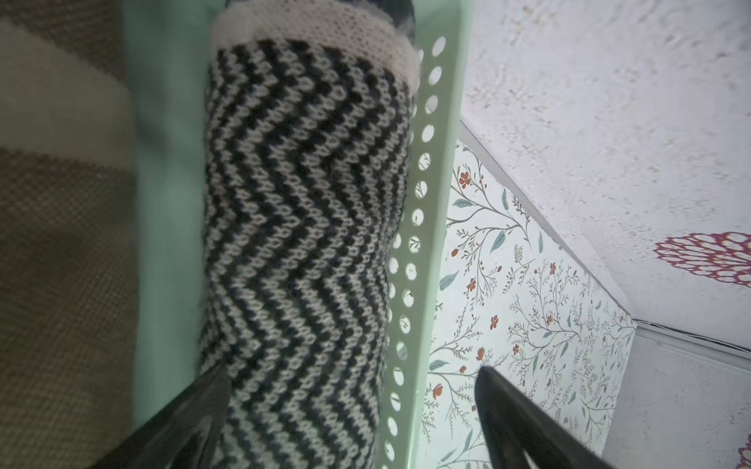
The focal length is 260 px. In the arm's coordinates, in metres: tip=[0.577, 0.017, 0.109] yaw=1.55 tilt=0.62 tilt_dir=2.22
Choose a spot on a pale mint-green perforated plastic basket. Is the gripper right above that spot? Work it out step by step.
Pale mint-green perforated plastic basket: pixel (441, 170)
Spot straight below the gripper: (351, 370)
Gap right in the picture ≈ 0.049 m
Gap up in the picture ≈ 0.074 m
Picture right, in the arm's axes = (cos(yaw), sin(yaw)) = (cos(1.55), sin(1.55)) = (0.021, 1.000)
Picture up, in the arm's axes = (-sin(yaw), cos(yaw)) = (-1.000, 0.021)
Move = gap right · picture right + gap up · picture up = 0.049 · (0.021, 1.000) + 0.074 · (-1.000, 0.021) = (-0.073, 0.051) m
New position = tip + move = (0.577, 0.017) + (-0.073, 0.051) = (0.504, 0.068) m
Length of the move = √((-0.073)² + 0.051²) = 0.089 m
Lined up (within 0.02 m)? 0.089 ≥ 0.02, so no
